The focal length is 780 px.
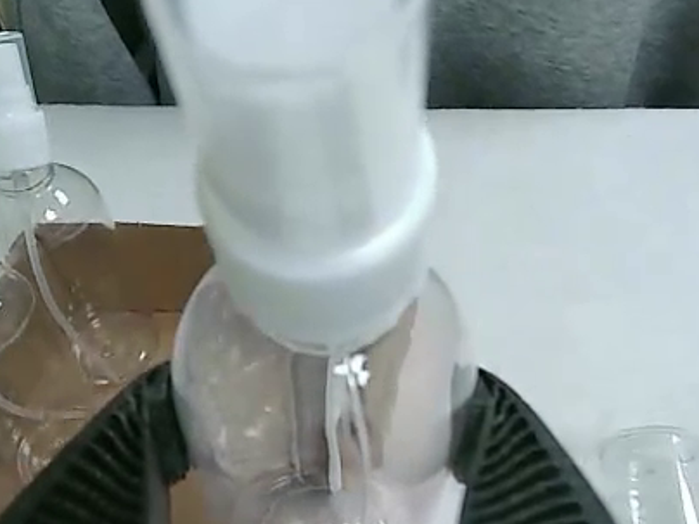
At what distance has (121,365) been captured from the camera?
1.095 ft

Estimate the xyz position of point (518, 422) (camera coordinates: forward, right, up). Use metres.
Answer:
(0.116, 0.025, -0.024)

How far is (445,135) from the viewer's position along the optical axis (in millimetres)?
438

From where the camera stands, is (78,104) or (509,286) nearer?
(509,286)

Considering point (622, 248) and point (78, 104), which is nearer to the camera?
point (622, 248)

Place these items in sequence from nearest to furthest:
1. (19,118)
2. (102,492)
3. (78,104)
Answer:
(102,492), (19,118), (78,104)

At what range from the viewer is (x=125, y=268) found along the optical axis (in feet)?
1.102

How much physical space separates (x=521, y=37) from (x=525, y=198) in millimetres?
117

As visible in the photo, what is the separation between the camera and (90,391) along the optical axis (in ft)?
1.068

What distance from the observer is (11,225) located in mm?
272

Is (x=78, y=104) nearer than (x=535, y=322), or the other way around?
(x=535, y=322)

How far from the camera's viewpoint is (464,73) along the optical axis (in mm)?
478

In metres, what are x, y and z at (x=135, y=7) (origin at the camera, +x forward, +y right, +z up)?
(0.482, -0.131, 0.156)

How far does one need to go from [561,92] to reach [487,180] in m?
0.103

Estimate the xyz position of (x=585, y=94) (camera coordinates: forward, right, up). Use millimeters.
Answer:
(469, 140, 100)

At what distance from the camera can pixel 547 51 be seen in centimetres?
46.1

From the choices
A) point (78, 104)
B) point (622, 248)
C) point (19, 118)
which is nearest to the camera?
point (19, 118)

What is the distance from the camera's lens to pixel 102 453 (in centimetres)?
10.5

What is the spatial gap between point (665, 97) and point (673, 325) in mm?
202

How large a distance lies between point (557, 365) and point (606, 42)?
22.7 centimetres

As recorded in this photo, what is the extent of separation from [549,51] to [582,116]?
52 millimetres

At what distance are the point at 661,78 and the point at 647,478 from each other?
28.0 centimetres

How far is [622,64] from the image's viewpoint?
466 millimetres
